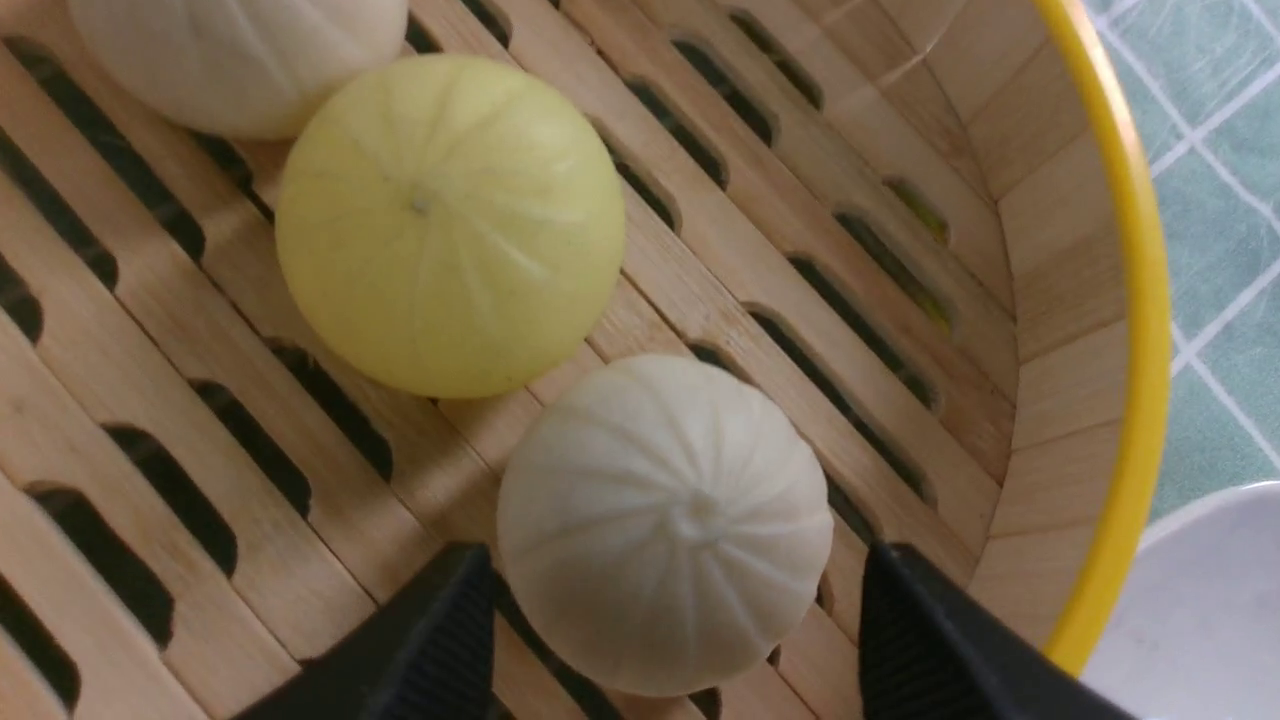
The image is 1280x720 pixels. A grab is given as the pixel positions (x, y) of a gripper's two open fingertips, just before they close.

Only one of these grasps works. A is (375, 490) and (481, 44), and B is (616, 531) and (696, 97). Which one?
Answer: A

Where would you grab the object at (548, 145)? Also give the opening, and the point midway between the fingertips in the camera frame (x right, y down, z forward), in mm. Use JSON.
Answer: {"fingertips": [[222, 255], [673, 256]], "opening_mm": 77, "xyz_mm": [-33, -20, 159]}

